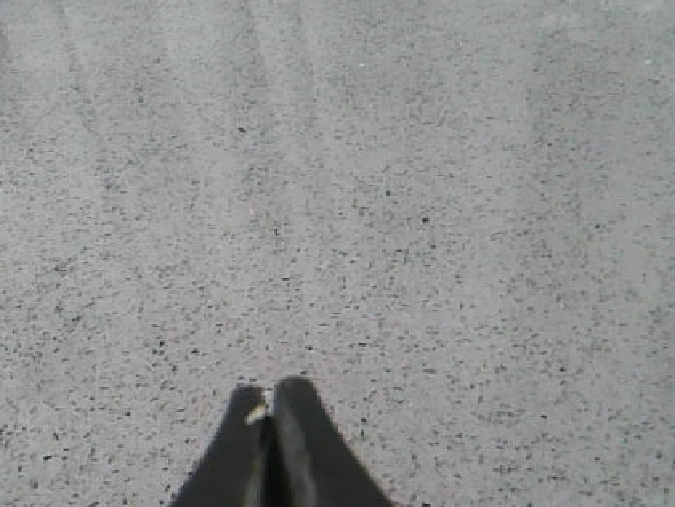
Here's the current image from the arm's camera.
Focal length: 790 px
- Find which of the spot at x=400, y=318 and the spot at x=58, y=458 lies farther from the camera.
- the spot at x=400, y=318
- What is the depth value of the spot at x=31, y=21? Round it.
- about 56 centimeters
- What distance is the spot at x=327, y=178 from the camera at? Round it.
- about 40 centimeters
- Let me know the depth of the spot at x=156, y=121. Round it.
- about 45 centimeters
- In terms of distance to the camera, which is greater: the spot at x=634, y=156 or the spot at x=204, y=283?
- the spot at x=634, y=156
